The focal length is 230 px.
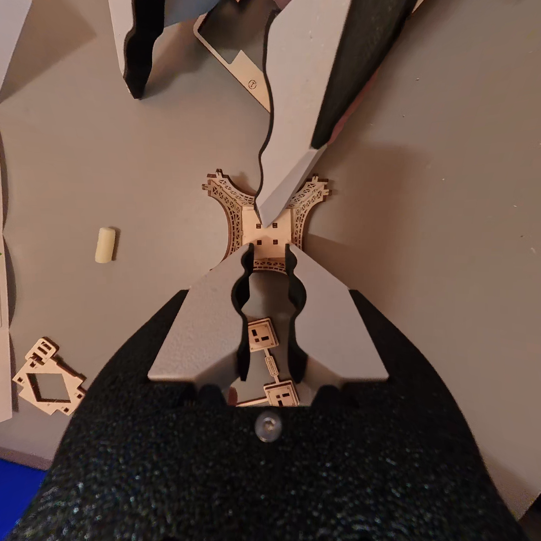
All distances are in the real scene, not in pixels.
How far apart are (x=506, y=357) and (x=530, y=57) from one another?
19.7 cm

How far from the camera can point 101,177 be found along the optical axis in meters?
0.161

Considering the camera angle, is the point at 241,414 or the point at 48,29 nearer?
the point at 241,414

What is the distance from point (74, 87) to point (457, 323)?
1.026 feet

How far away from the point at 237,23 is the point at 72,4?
10.1 centimetres

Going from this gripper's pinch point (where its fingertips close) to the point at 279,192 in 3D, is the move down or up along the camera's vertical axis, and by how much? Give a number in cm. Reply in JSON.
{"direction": "up", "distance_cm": 2.5}

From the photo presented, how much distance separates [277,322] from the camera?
0.180m

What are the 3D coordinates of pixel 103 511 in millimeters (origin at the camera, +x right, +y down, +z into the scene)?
(-29, 41, 39)

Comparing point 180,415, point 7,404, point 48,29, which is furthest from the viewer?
point 7,404

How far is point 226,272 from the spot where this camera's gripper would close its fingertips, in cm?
5.2

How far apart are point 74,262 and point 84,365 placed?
0.094 metres

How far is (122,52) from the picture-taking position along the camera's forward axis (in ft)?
0.373

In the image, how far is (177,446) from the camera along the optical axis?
47 mm

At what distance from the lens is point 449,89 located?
0.447 feet

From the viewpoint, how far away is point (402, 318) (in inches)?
6.80

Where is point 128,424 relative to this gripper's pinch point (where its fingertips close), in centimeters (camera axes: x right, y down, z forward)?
(-3.4, 5.1, -9.9)

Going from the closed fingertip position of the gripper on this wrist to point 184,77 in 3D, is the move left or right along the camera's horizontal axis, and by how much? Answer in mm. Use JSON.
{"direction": "left", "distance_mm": 54}

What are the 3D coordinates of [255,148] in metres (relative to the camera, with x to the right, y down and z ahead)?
(-0.010, -0.081, 0.151)

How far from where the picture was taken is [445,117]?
0.459 ft

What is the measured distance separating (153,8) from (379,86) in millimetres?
124

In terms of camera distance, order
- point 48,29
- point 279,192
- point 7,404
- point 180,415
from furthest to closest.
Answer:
1. point 7,404
2. point 48,29
3. point 279,192
4. point 180,415

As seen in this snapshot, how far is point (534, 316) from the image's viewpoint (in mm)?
166

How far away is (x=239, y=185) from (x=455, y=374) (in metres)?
0.222

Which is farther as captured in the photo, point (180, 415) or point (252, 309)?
point (252, 309)

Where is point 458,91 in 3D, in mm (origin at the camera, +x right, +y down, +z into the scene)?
(113, -107, 136)

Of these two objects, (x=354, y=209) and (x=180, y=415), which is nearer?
(x=180, y=415)

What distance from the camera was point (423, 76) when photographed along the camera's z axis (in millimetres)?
135
